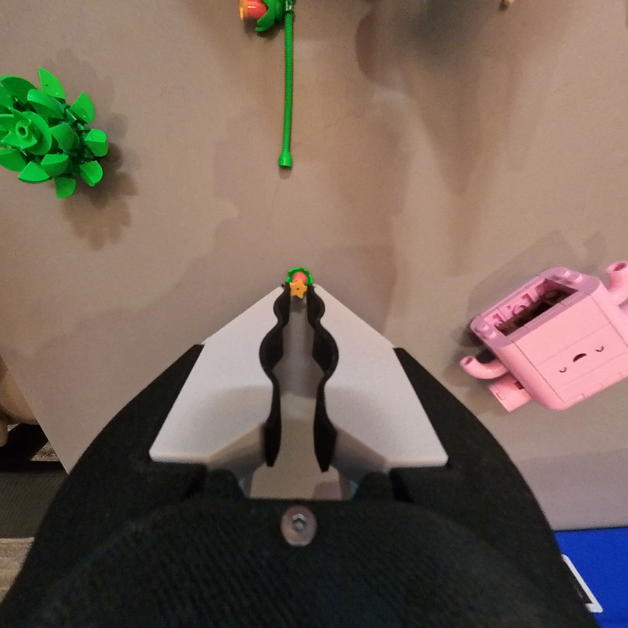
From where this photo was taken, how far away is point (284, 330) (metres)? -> about 0.180 metres
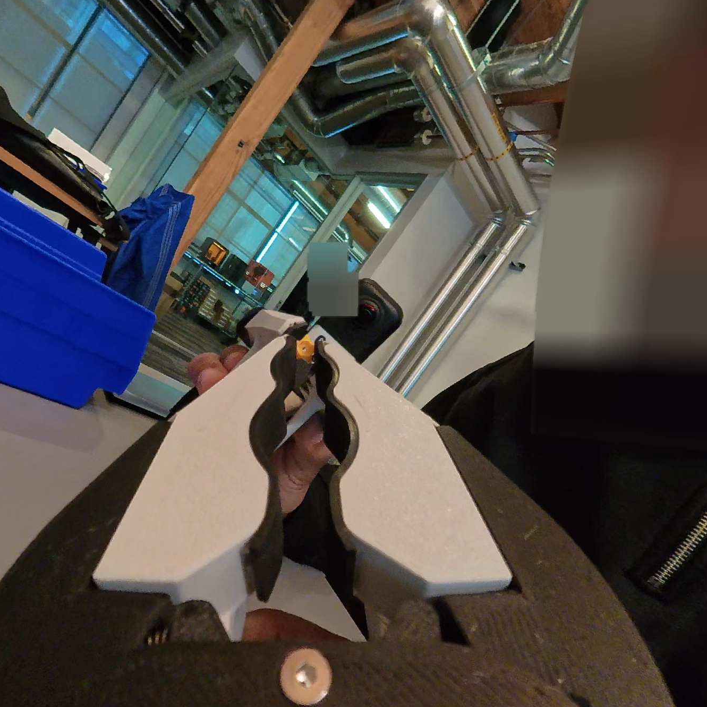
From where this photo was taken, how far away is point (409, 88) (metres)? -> about 3.231 metres
